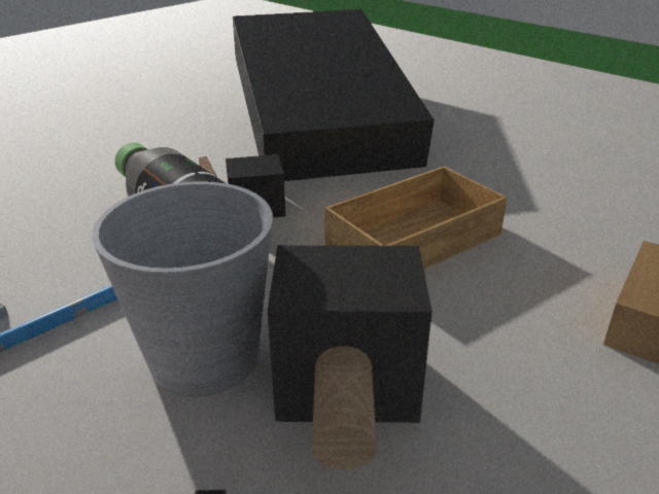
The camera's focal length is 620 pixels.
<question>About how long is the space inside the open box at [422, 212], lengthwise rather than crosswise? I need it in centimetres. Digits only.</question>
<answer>11</answer>
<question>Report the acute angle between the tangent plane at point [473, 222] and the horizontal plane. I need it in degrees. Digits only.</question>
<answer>90</answer>
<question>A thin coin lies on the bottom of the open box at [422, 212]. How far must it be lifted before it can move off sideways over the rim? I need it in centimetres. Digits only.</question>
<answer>3</answer>
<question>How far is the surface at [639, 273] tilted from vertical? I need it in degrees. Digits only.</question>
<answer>90</answer>
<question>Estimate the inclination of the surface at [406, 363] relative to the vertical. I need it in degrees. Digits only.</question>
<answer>0</answer>
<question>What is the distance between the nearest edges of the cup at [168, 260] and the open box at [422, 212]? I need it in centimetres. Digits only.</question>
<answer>9</answer>
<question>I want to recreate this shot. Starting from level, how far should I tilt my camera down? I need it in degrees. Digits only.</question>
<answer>33</answer>
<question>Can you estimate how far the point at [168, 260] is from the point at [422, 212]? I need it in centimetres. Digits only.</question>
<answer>22</answer>
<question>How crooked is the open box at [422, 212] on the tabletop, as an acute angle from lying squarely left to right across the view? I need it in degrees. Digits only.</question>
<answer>36</answer>
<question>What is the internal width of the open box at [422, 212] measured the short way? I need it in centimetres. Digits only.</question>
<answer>6</answer>
